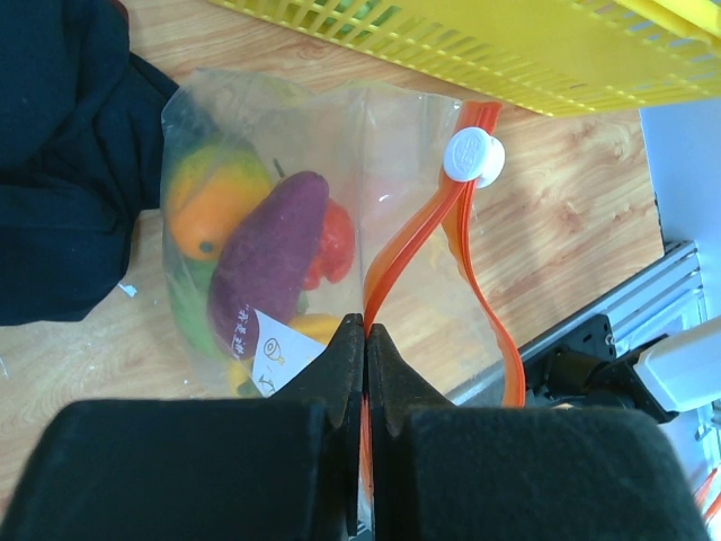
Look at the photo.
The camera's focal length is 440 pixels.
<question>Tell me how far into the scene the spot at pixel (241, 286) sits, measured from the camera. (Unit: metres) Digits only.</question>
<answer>0.220</answer>
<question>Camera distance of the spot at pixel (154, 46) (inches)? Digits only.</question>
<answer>12.8</answer>
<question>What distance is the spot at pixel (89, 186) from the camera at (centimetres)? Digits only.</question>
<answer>27.2</answer>
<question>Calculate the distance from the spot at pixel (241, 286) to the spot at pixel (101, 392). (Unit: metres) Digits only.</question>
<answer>0.197</answer>
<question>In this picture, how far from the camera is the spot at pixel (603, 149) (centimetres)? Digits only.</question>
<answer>53.7</answer>
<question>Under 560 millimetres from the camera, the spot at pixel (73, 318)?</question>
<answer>Yes</answer>
